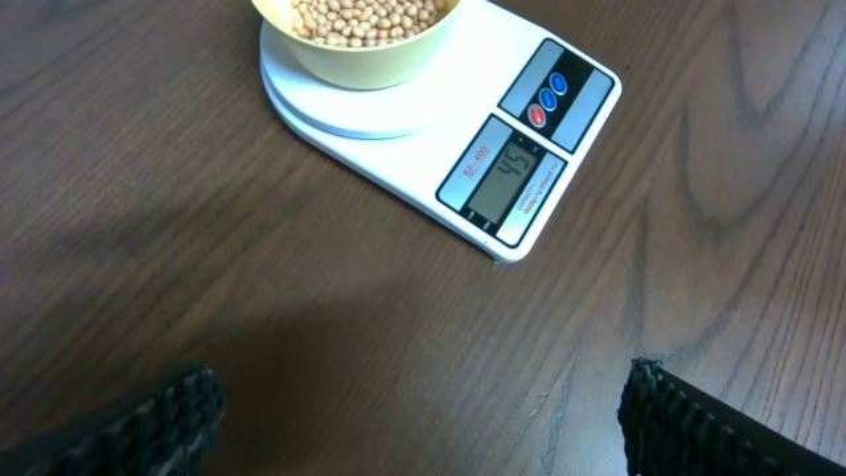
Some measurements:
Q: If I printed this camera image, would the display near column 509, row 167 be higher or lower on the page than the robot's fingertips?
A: higher
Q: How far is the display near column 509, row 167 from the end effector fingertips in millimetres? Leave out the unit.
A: 181
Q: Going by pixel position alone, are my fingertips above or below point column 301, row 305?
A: below
